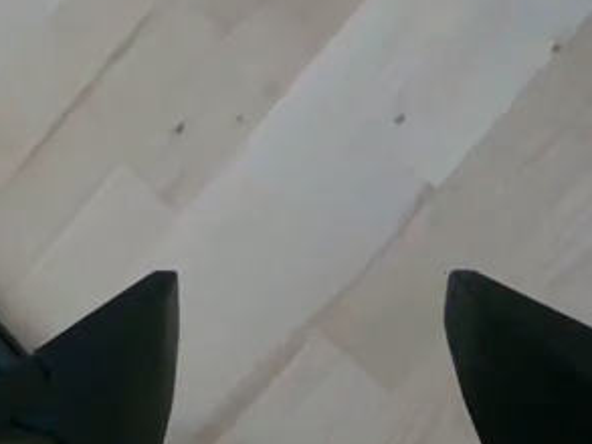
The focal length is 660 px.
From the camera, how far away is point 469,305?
9.7 cm

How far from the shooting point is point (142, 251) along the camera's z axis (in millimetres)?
349

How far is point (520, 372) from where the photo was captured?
84 mm

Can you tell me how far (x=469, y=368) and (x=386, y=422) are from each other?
23.9 centimetres

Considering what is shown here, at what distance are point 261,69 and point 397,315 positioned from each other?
14.7 centimetres

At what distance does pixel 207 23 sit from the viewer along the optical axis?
0.355 metres

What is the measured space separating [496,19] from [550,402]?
0.965 feet

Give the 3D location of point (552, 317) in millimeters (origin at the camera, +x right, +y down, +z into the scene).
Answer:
(34, 13, 89)

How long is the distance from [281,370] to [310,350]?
0.058 feet

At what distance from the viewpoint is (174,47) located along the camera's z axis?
1.170 feet

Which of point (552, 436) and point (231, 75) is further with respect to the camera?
point (231, 75)

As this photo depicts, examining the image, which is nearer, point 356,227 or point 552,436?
point 552,436

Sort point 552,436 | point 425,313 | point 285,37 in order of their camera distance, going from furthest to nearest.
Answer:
point 285,37, point 425,313, point 552,436

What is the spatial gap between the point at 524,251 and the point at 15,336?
0.889ft

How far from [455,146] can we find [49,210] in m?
0.221

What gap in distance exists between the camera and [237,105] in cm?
34.9

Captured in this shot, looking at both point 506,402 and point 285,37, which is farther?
point 285,37

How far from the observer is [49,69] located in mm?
366

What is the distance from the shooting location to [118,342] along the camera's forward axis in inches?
3.05

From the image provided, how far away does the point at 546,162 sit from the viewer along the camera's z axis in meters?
0.325

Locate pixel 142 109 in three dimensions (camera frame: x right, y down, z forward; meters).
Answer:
(-0.085, -0.062, 0.356)

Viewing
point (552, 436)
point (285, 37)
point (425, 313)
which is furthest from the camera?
point (285, 37)

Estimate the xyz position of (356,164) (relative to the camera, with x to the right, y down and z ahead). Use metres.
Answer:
(0.031, -0.030, 0.337)
